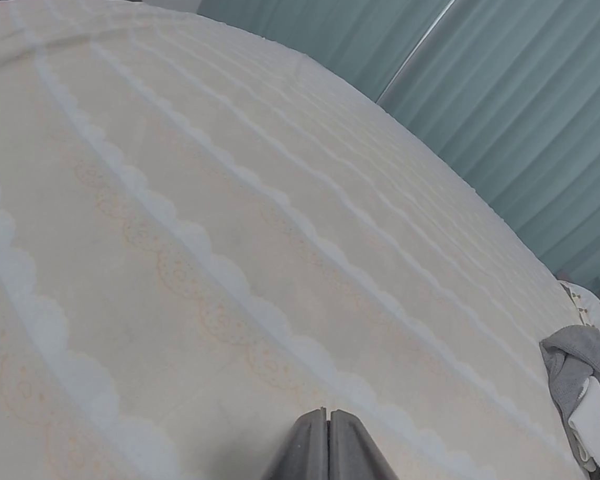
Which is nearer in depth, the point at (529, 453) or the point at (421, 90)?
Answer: the point at (529, 453)
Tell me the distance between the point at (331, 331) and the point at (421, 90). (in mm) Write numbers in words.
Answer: one thousand four hundred sixty-seven millimetres
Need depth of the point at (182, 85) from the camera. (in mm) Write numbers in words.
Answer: two hundred sixty-nine millimetres
